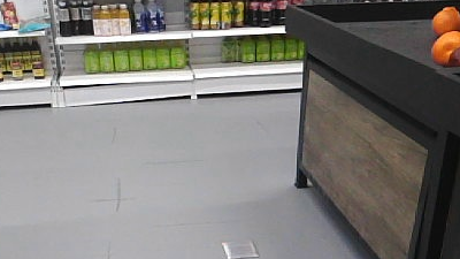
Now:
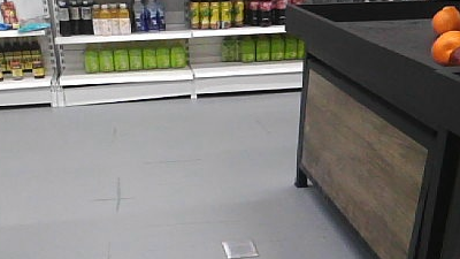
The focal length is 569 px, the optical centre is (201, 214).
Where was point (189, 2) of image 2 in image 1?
[189, 3]
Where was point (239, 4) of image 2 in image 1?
[239, 4]
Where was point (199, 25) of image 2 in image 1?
[199, 26]
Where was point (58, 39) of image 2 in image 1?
[58, 40]
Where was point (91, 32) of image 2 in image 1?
[91, 33]
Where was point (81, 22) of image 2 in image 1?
[81, 22]
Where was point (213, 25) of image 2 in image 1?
[213, 26]
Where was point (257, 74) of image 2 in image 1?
[257, 74]
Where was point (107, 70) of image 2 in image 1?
[107, 71]
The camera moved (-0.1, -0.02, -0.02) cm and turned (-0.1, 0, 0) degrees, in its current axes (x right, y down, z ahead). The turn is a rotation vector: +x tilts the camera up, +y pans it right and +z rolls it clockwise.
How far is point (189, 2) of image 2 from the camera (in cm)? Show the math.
Same point in image 1: (189, 3)
Lens distortion: small
With the camera's turn undone = (189, 3) rotated by (0.1, 0, 0) degrees = (189, 2)
Parallax in x = 189 - 189 = 0 px, too small to triangulate
Estimated depth ~ 399.2 cm
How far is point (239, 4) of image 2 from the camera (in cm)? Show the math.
Same point in image 1: (239, 4)
Lens distortion: small
With the camera's turn undone = (239, 4) rotated by (0.1, 0, 0) degrees = (239, 3)
Parallax in y = 3 - 4 = -1 px, too small to triangulate
Estimated depth ~ 391.7 cm
